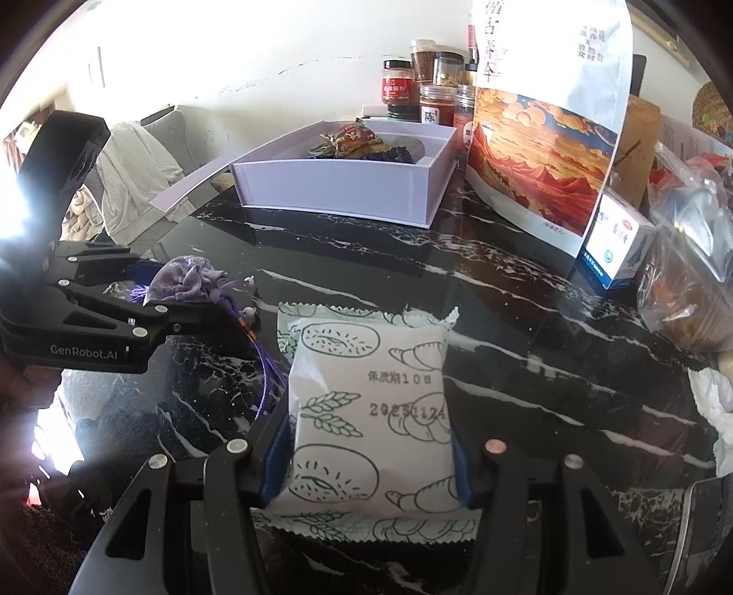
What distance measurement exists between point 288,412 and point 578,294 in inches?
9.04

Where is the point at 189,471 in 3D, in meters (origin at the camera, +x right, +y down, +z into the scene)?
(-0.053, 0.047, 0.063)

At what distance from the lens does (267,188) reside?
27.6cm

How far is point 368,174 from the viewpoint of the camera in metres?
0.22

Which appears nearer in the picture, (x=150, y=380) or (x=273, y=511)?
(x=273, y=511)

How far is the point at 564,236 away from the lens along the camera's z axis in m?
0.21

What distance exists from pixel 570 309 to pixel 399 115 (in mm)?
444

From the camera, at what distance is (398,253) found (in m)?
0.22

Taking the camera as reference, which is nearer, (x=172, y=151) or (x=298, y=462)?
(x=298, y=462)

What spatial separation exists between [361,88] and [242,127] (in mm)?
463

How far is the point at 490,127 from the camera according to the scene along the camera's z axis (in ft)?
0.75

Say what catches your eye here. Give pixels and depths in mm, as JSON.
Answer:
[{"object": "white snack packet", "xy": [371, 412], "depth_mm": 84}]

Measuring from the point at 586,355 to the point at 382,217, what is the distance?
0.689 feet

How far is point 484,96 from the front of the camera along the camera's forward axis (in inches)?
8.60

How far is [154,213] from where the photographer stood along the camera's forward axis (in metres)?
0.69

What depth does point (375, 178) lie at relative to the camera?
22.6 cm

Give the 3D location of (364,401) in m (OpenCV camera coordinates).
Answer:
(0.000, 0.027, 0.086)
